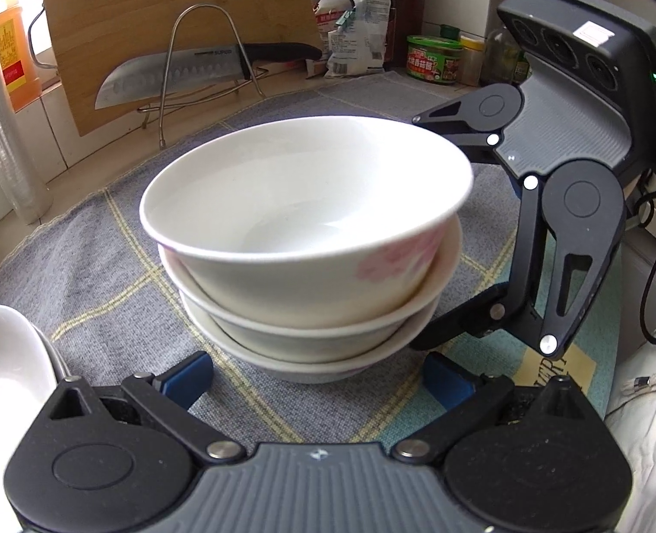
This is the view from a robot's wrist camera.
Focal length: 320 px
<question>Answer this for the image: the spot at 216,106 closer to the camera than the spot at 388,33? Return a boolean.</question>
<answer>true</answer>
<question>The spot at 195,40 — depth in cm? Number only.</question>
<answer>27.0</answer>
<question>At what distance from the camera does the spot at 140,127 appear in cm? Number only.</question>
<answer>35.2</answer>
<question>How much distance lies between the spot at 216,106 and the spot at 546,171, point to point in cm? Number only.</question>
<answer>39.0</answer>
<question>How far away does the spot at 441,133 sit from the point where this was shot in cm? Number only.</question>
<answer>19.0</answer>
